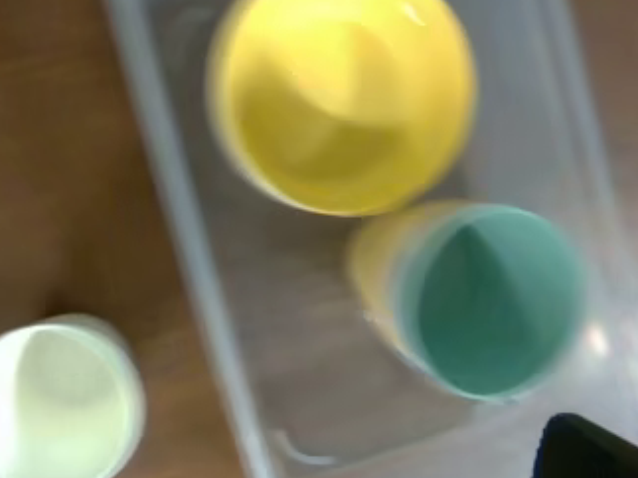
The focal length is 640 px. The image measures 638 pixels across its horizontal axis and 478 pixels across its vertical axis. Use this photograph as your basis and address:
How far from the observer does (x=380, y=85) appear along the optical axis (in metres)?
0.347

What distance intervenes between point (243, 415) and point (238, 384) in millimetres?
19

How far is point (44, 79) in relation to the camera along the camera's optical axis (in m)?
0.334

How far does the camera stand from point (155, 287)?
1.167 ft

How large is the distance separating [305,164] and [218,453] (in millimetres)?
174

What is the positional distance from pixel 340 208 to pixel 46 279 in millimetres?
169

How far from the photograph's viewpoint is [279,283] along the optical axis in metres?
0.371

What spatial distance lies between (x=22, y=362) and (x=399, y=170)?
21.9cm

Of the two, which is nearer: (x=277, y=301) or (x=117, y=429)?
(x=117, y=429)

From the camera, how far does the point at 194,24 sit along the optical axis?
349mm

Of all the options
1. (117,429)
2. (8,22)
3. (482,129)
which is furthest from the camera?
(482,129)

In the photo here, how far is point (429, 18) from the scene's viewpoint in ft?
1.014

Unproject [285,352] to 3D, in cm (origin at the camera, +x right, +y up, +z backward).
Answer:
(-2.0, -6.6, -37.5)

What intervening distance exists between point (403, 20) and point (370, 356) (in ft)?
0.620

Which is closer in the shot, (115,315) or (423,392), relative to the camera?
(115,315)

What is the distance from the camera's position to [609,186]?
413 millimetres

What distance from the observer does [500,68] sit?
392 mm

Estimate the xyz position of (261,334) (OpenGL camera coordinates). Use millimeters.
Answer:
(-34, -55, -371)

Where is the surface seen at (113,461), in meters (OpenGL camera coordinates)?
(-0.091, -0.099, -0.277)

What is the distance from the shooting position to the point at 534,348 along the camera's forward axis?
278 millimetres

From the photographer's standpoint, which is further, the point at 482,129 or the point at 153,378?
the point at 482,129

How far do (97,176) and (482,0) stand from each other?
24.5 centimetres

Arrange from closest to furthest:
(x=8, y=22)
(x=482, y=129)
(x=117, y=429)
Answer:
(x=117, y=429), (x=8, y=22), (x=482, y=129)
